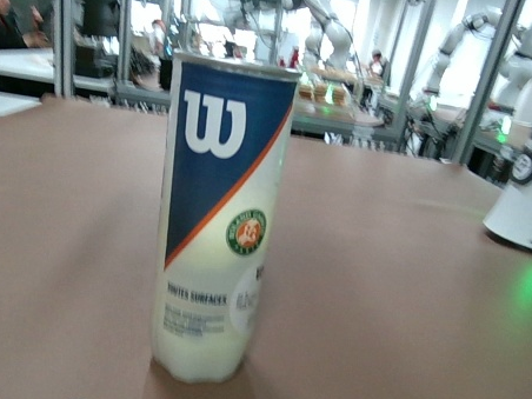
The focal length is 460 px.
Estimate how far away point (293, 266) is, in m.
0.521
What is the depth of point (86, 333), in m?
0.350
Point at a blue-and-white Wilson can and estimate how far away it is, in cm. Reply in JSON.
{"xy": [230, 118], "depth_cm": 23.5}
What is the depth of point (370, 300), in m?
0.475
